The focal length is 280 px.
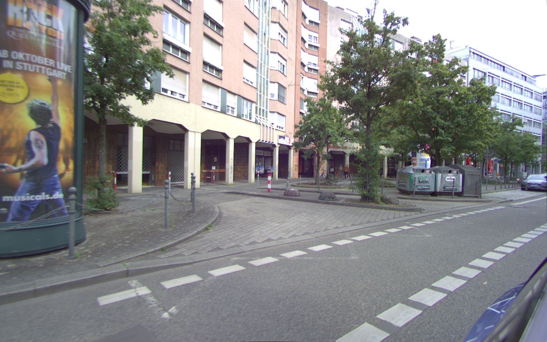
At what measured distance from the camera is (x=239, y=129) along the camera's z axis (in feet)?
66.7

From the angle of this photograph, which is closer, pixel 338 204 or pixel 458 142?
pixel 338 204

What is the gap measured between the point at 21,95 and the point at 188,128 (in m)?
11.5

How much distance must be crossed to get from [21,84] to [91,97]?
11.4 feet

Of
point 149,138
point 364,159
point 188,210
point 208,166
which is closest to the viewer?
point 188,210

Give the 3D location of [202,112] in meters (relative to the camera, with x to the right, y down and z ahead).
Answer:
(-3.98, -3.14, 16.63)

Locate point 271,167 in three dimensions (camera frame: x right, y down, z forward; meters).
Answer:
(0.19, -0.08, 31.03)

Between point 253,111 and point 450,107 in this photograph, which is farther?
point 253,111

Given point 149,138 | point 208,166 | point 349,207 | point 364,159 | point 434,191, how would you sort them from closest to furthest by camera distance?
1. point 349,207
2. point 364,159
3. point 434,191
4. point 149,138
5. point 208,166

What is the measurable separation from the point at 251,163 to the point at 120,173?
9692mm

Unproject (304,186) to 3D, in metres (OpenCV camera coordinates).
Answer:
(2.39, 1.24, 19.22)

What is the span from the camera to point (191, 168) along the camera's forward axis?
15966 mm

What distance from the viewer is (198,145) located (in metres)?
20.1

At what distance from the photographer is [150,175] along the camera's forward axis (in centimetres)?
1702

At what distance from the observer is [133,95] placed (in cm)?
753

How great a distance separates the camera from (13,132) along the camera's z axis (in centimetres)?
420

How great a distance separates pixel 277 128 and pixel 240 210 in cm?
1750

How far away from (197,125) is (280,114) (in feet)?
40.7

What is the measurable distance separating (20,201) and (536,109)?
93277 mm

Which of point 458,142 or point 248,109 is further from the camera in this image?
point 248,109

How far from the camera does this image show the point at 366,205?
11239 mm

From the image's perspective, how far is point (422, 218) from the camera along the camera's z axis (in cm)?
906

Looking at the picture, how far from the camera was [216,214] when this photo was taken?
8119 millimetres
